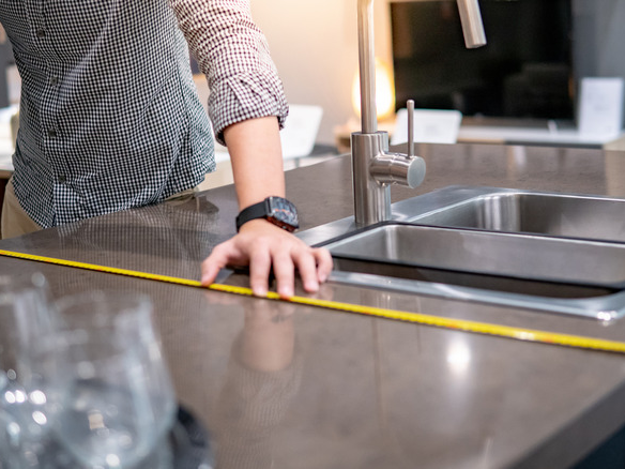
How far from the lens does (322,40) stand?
5.34 m

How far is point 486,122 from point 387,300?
13.0 ft

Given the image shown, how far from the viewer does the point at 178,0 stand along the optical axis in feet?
3.99

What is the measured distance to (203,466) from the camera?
1.88ft

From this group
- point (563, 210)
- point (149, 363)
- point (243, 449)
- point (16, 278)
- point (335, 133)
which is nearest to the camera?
point (149, 363)

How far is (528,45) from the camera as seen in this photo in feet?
14.7

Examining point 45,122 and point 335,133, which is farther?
point 335,133

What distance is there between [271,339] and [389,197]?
51cm

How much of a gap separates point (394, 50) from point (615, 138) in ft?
4.52

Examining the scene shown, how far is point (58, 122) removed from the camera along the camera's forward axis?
1433 millimetres

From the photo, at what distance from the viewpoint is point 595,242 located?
109 centimetres

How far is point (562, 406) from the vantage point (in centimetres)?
64

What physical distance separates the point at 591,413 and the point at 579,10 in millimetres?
4129

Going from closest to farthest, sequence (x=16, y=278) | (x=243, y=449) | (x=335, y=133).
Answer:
1. (x=243, y=449)
2. (x=16, y=278)
3. (x=335, y=133)

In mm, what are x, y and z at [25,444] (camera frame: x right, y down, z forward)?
(-177, 129, 544)

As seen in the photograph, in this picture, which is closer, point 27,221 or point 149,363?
point 149,363

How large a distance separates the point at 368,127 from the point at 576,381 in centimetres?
64

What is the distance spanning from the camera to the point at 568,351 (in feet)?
2.44

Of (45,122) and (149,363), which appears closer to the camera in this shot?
(149,363)

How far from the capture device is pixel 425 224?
4.06 ft

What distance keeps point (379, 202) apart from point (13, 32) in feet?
2.20

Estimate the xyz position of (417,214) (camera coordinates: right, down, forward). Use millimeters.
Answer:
(158, -30, 1327)

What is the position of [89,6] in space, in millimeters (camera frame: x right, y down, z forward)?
(-336, -342, 1332)
